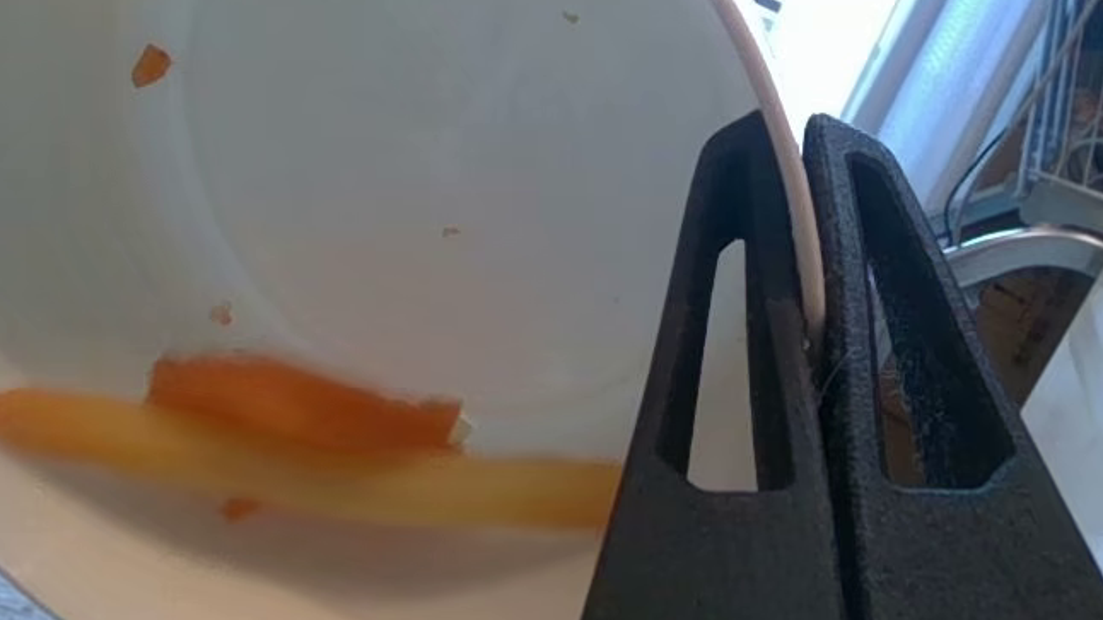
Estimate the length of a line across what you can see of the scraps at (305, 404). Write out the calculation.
Actual size ≈ 4.3 cm
Edges: (151, 369), (455, 439)
Size in pixels = √((455 - 151)² + (439 - 369)²) = 312 px
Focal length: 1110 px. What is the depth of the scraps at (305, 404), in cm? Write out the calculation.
Distance from the camera = focal length · actual size / size in pixels = 1110 · 4.3 / 312 = 15.3 cm
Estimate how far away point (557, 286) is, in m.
0.150
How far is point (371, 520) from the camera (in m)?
0.152
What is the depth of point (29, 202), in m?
0.143
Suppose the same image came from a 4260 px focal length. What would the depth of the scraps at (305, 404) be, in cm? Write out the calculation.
Distance from the camera = focal length · actual size / size in pixels = 4260 · 4.3 / 312 = 58.7 cm
